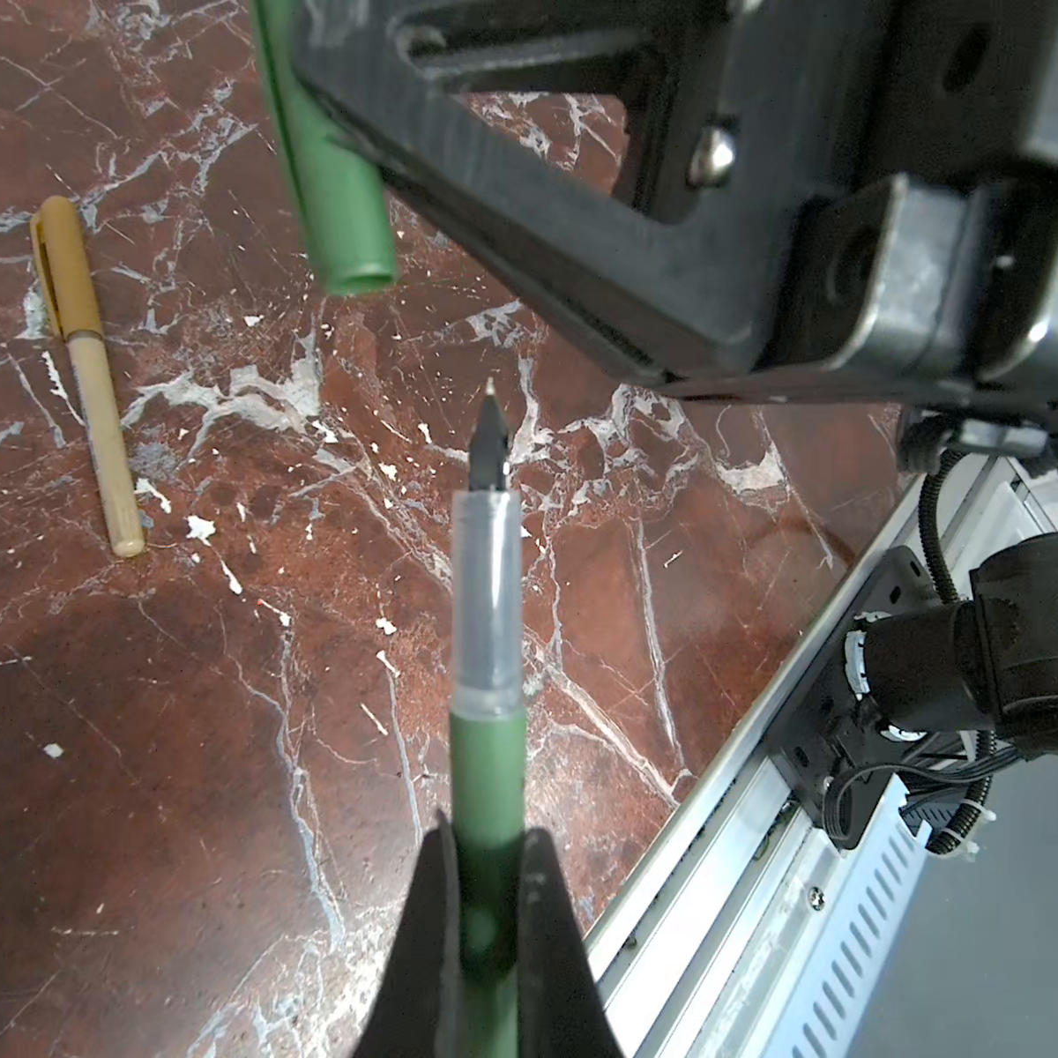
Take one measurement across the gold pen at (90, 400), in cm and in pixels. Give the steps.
Actual size ~ 13.9 cm
Opposite edges: (48, 199), (124, 556)
Size in the image = sqrt((124 - 48)**2 + (556 - 199)**2) = 365 px
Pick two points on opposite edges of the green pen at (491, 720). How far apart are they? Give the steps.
Actual size ~ 1.1 cm
Opposite edges: (451, 720), (525, 721)
Size in the image = sqrt((525 - 451)**2 + (721 - 720)**2) = 74 px
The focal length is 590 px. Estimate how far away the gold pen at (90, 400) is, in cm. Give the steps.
Distance = focal length * actual size / size in the image = 590 * 13.9 / 365 = 22.5 cm
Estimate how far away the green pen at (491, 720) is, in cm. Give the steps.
Distance = focal length * actual size / size in the image = 590 * 1.1 / 74 = 8.8 cm
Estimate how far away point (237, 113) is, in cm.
29.9
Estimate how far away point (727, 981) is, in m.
0.267
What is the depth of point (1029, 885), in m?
0.370
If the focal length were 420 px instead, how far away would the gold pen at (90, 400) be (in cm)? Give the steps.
Distance = focal length * actual size / size in the image = 420 * 13.9 / 365 = 16.0 cm
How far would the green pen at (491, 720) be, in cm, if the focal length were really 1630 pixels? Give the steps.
Distance = focal length * actual size / size in the image = 1630 * 1.1 / 74 = 24.2 cm
